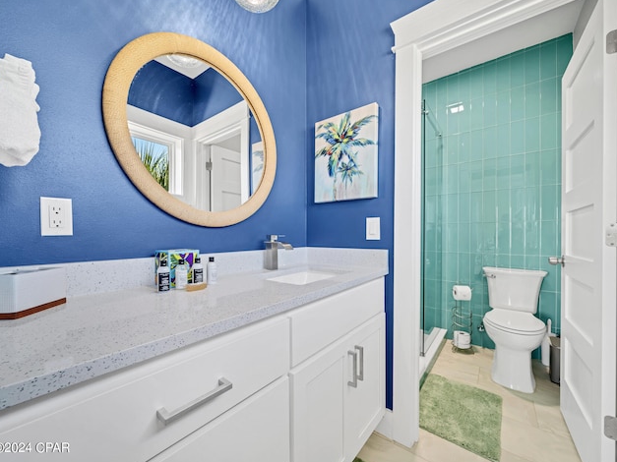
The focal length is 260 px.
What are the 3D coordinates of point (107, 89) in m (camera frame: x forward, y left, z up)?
(0.94, 0.71, 0.50)

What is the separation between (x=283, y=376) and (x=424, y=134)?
190cm

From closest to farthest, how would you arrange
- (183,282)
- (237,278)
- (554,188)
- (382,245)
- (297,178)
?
(183,282) → (237,278) → (382,245) → (297,178) → (554,188)

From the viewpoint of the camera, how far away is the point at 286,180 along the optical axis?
1.68m

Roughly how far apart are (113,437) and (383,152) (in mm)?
1490

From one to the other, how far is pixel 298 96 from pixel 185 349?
5.49 ft

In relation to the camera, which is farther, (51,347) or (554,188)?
(554,188)

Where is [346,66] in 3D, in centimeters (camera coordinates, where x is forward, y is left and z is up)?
(161, -23, 100)

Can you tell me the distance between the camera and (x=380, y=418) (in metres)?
1.36

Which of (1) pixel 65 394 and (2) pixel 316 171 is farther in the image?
(2) pixel 316 171

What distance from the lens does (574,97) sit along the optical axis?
1421 mm

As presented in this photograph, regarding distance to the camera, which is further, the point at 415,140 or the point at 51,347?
the point at 415,140

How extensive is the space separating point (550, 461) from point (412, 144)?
1.64 meters

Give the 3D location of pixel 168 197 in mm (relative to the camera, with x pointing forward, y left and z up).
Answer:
(1092, 577, 139)

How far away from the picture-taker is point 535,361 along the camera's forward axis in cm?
215

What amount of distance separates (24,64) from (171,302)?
775 millimetres

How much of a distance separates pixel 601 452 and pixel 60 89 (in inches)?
92.3

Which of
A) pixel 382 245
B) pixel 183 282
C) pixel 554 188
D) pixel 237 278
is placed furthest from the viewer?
pixel 554 188

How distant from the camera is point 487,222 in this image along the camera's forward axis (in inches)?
96.3

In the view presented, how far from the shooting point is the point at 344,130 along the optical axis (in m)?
1.57

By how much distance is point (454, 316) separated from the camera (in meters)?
2.58

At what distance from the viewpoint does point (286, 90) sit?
169cm

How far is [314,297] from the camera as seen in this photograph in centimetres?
90
